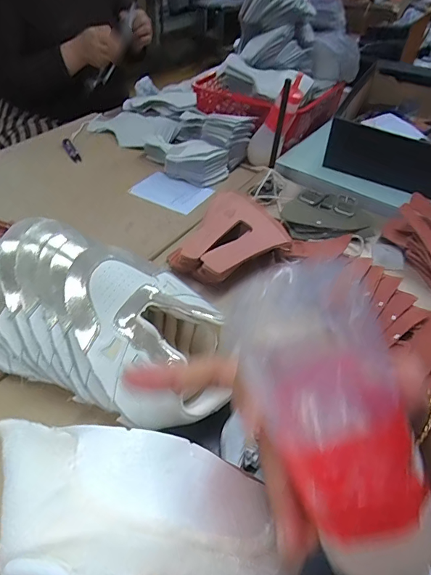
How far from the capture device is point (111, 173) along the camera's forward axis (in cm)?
88.6

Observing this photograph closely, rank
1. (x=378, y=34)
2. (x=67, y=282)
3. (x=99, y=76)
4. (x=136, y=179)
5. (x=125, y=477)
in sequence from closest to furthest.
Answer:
(x=125, y=477) < (x=67, y=282) < (x=136, y=179) < (x=99, y=76) < (x=378, y=34)

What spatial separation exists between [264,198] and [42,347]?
1.713 ft

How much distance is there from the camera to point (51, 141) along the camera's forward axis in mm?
957

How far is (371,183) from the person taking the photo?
0.849 meters

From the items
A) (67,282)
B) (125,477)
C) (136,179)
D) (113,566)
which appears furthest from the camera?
(136,179)

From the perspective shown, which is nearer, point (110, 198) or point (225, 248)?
point (225, 248)

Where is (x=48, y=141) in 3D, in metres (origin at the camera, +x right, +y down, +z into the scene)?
(-0.388, -0.339, 0.955)

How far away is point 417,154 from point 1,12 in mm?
983

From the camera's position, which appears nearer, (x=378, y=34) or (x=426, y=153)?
(x=426, y=153)

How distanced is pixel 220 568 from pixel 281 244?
531mm

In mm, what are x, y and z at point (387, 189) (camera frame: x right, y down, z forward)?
(350, -200, 837)

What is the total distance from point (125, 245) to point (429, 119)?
831mm

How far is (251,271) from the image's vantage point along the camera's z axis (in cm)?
68.7

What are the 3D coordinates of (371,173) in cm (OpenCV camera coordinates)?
(33.0, -24.2, 87.3)

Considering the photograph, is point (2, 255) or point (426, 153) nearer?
point (2, 255)

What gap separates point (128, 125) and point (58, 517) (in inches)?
39.36

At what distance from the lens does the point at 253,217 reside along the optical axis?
0.674 m

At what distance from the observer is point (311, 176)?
861 millimetres

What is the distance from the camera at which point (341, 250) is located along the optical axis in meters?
0.709

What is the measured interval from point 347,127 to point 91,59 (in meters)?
0.641

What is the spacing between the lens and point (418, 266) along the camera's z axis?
69.8cm

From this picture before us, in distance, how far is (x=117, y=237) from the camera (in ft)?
2.428
